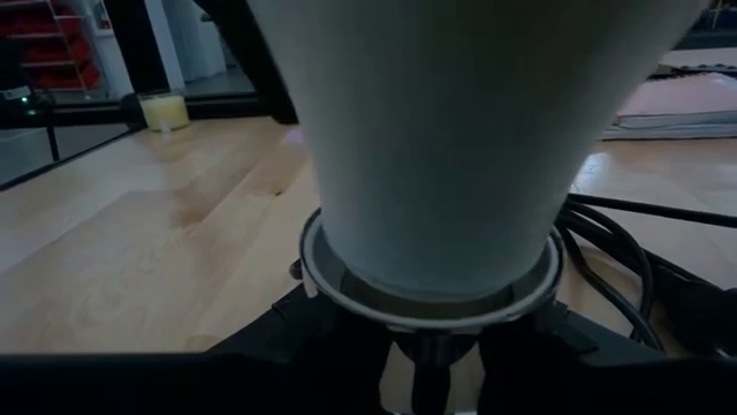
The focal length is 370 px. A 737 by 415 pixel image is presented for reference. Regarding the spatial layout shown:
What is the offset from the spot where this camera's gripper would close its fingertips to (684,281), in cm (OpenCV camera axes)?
(11.2, 1.0, 3.4)

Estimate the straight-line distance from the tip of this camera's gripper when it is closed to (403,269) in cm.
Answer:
4.1

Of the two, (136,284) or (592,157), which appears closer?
(136,284)

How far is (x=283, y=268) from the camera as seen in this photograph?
196 millimetres

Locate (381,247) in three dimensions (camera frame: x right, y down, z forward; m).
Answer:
(0.002, 0.007, 0.068)

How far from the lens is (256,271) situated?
0.637 feet

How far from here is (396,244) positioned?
0.067m

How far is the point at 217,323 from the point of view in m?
0.160

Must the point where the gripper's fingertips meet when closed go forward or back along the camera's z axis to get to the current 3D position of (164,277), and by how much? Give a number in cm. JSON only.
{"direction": "forward", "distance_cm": 8.4}

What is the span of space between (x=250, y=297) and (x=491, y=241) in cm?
13.9

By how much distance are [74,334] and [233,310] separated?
0.218 feet

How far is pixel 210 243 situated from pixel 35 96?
621 mm

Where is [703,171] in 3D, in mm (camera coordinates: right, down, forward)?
(234, -26, 257)

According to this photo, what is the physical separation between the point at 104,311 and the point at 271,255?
80 millimetres

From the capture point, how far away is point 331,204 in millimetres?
71

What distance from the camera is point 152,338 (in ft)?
0.507

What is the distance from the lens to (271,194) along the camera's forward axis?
11.10 inches

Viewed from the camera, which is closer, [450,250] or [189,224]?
[450,250]

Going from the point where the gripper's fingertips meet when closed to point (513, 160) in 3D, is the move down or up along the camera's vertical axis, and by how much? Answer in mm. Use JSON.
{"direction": "up", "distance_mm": 26}

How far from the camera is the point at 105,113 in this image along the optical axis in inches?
21.75

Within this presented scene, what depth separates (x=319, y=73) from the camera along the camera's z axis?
0.172 ft

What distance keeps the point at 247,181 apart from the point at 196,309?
0.518 ft

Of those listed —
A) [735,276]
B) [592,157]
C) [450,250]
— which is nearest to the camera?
[450,250]

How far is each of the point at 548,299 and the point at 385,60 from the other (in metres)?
0.056

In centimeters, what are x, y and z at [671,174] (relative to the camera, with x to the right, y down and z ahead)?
(21.0, -2.3, 25.5)

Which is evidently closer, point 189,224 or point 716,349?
point 716,349

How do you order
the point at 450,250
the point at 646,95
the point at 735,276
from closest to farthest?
the point at 450,250
the point at 735,276
the point at 646,95
